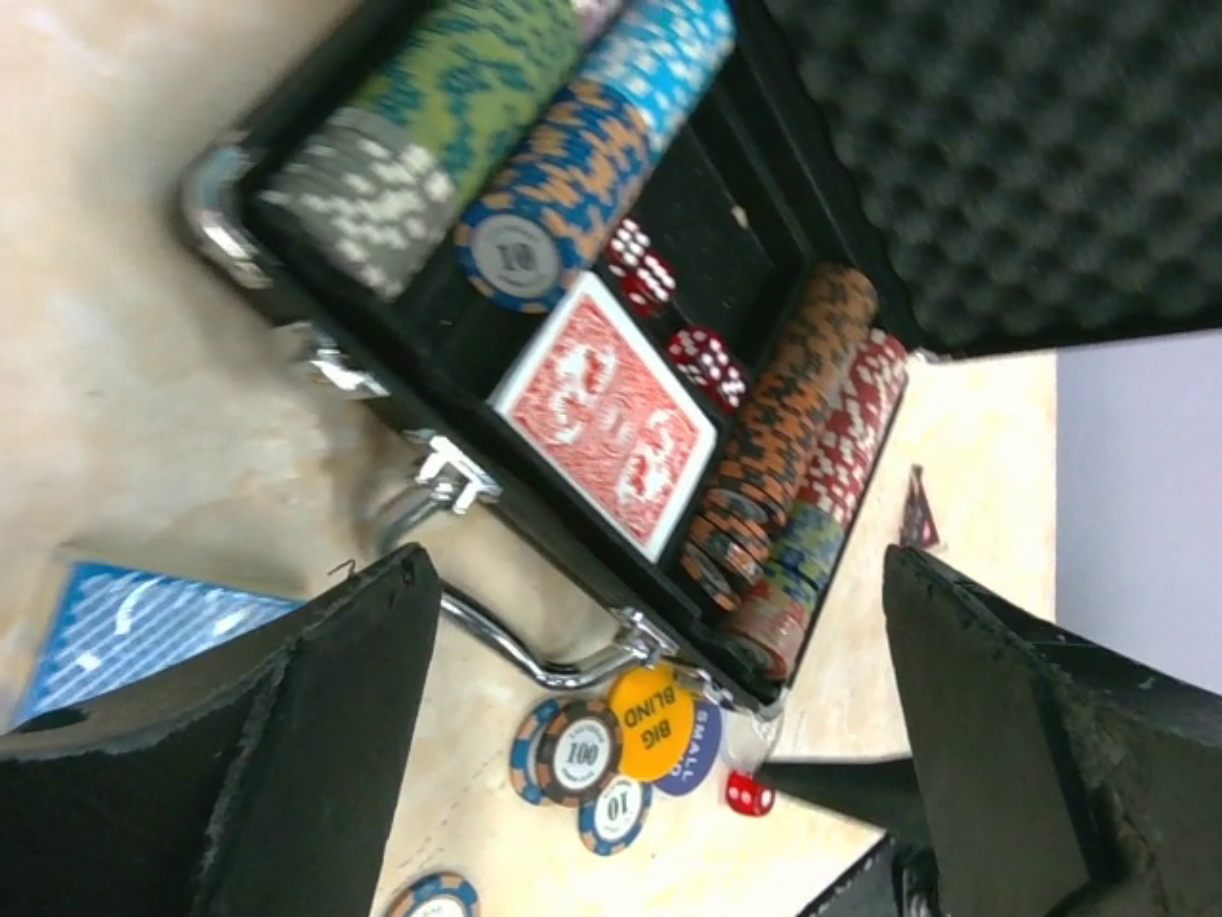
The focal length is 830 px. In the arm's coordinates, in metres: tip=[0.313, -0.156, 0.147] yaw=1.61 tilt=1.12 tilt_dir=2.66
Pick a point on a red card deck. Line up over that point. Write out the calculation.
Red card deck: pixel (592, 400)
Spot straight below the gripper: (329, 532)
Gap right in the picture ≈ 0.077 m
Gap up in the picture ≈ 0.043 m
Picture right, in the arm's axes = (cos(yaw), sin(yaw)) = (cos(1.61), sin(1.61)) = (-0.039, 0.999)
Picture up, in the arm's axes = (-sin(yaw), cos(yaw)) = (-0.999, -0.039)
Move = gap right × picture right + gap up × picture up = 0.077 × (-0.039, 0.999) + 0.043 × (-0.999, -0.039) = (-0.046, 0.075) m
Target = tip + move = (0.313, -0.156) + (-0.046, 0.075) = (0.267, -0.081) m
Distance to move = √((-0.046)² + 0.075²) = 0.088 m
Already lined up (within 0.02 m)? 0.088 ≥ 0.02, so no
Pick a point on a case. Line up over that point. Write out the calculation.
Case: pixel (1093, 172)
Spot straight below the gripper: (329, 532)
Gap right in the picture ≈ 0.252 m
Gap up in the picture ≈ 0.142 m
Picture right, in the arm's axes = (cos(yaw), sin(yaw)) = (cos(1.61), sin(1.61)) = (-0.039, 0.999)
Picture up, in the arm's axes = (-sin(yaw), cos(yaw)) = (-0.999, -0.039)
Move = gap right × picture right + gap up × picture up = 0.252 × (-0.039, 0.999) + 0.142 × (-0.999, -0.039) = (-0.152, 0.246) m
Target = tip + move = (0.313, -0.156) + (-0.152, 0.246) = (0.161, 0.090) m
Distance to move = √((-0.152)² + 0.246²) = 0.289 m
Already lined up (within 0.02 m)? 0.289 ≥ 0.02, so no
